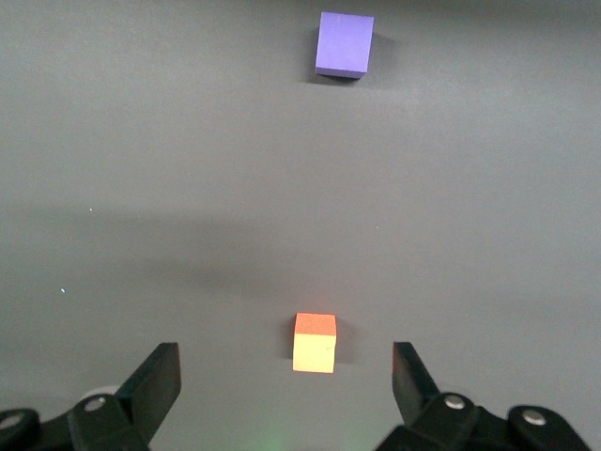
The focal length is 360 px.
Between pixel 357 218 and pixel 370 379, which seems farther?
pixel 370 379

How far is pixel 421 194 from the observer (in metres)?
0.51

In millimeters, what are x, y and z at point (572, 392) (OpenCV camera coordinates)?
(435, 267, 581)

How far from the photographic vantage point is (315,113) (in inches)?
19.29

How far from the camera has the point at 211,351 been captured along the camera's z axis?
0.59 metres

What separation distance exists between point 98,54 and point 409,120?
1.402 feet

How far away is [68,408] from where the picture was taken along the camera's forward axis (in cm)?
63.0

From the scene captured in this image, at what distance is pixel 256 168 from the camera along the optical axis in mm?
512

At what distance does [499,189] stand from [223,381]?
522mm

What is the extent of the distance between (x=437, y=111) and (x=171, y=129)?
14.29 inches

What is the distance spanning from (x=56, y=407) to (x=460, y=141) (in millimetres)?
789

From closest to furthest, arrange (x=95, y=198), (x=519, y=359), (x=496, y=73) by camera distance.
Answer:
(x=496, y=73) → (x=95, y=198) → (x=519, y=359)

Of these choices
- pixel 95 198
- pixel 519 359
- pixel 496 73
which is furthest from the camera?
pixel 519 359

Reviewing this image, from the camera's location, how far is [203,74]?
0.48 m

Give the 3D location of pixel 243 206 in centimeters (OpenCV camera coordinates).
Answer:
(-8.6, -3.0, 52.7)

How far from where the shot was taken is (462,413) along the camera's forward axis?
0.325ft

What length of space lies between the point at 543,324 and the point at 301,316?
0.37m

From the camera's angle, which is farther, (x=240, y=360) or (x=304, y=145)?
(x=240, y=360)

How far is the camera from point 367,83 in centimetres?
47.8

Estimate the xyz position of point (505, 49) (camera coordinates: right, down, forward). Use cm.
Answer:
(25.9, -22.7, 46.0)

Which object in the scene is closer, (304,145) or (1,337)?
(304,145)

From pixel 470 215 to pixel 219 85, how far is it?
0.39 m

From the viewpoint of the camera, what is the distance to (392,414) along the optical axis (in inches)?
23.90
